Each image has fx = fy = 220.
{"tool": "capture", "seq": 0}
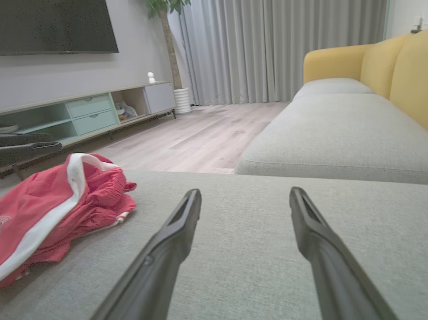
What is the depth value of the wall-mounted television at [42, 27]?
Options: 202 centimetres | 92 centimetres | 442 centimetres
202 centimetres
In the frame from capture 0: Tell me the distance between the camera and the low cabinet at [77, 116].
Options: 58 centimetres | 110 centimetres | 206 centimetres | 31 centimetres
206 centimetres
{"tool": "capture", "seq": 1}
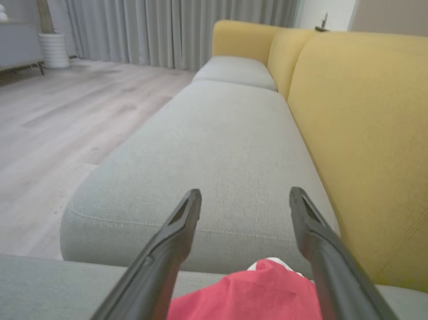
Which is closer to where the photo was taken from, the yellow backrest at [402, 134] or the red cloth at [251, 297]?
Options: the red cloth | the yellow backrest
the red cloth
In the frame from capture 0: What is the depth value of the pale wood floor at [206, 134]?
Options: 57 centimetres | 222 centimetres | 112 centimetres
222 centimetres
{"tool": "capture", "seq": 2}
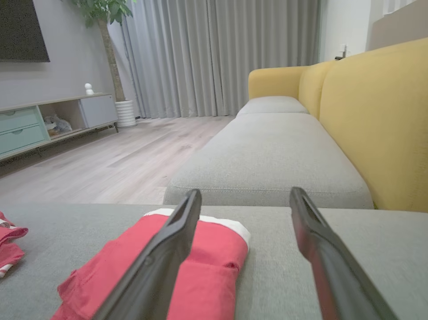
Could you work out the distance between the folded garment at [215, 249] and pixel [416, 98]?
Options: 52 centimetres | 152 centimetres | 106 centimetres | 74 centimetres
52 centimetres
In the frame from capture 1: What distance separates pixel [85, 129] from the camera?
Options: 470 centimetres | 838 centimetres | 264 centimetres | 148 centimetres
148 centimetres
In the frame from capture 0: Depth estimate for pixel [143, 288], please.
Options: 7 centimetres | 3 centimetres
7 centimetres
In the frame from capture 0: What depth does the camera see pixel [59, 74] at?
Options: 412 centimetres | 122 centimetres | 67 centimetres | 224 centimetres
224 centimetres
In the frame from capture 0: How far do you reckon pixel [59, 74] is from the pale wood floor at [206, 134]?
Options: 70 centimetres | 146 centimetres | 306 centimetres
146 centimetres
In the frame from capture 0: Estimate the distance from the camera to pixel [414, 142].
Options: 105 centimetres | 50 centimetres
50 centimetres
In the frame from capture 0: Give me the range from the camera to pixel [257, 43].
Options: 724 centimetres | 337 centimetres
337 centimetres
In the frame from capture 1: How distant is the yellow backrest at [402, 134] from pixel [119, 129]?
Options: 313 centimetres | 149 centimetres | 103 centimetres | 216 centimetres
149 centimetres
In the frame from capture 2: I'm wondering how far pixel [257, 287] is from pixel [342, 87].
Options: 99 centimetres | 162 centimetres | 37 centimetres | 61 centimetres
99 centimetres
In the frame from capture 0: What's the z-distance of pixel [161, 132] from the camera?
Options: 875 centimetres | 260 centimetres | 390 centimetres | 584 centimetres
260 centimetres
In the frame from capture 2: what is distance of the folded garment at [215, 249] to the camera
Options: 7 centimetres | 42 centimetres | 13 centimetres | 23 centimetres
23 centimetres
